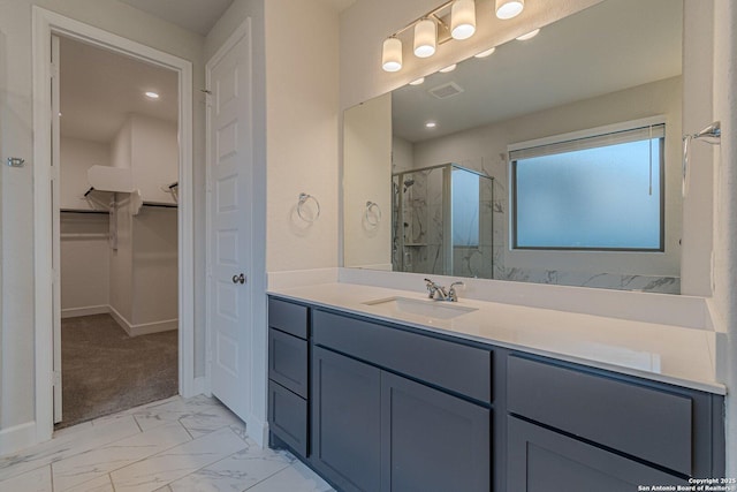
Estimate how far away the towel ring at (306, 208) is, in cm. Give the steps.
Opposite edges: (308, 193), (308, 222)
Actual size ≈ 17.9 cm
Size in the image = 222 - 193 = 29 px
Focal length ≈ 330 px
Depth = focal length * actual size / size in the image = 330 * 17.9 / 29 = 203.7 cm
